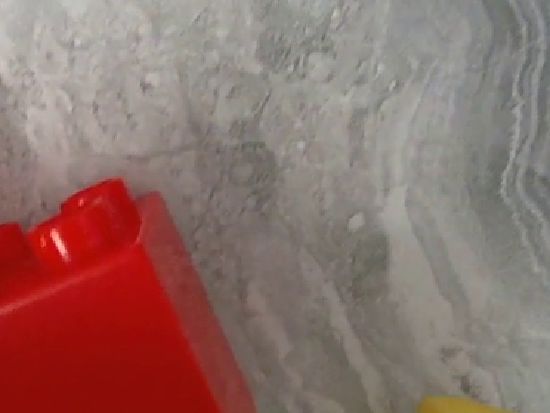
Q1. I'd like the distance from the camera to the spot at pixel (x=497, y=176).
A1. 3.6 in

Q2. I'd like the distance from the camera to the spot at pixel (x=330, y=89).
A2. 3.4 in

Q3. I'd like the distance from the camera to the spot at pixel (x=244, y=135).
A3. 3.4 in

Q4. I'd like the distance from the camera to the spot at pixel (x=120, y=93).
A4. 3.2 in

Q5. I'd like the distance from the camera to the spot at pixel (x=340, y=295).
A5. 3.6 in

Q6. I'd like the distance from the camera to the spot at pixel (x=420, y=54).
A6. 3.4 in

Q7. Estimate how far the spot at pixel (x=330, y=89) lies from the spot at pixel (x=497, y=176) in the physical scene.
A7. 1.2 in

